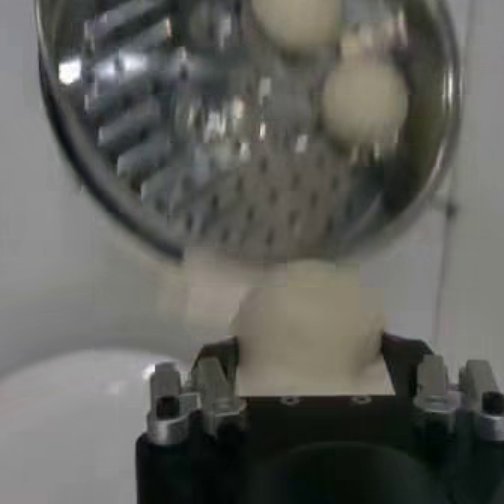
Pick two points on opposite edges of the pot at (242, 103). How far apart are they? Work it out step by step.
Real size ~ 29.0 cm
Edge pixels: (47, 107), (461, 107)
Size in the image = 461 - 47 = 414 px
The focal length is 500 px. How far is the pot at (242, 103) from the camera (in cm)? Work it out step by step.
Distance from the camera = focal length * real size / size in the image = 500 * 29.0 / 414 = 35.0 cm
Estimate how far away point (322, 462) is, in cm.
13.2
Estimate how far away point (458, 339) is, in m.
0.611
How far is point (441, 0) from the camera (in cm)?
38.9
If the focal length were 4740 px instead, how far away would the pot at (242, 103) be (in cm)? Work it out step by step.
Distance from the camera = focal length * real size / size in the image = 4740 * 29.0 / 414 = 332.0 cm
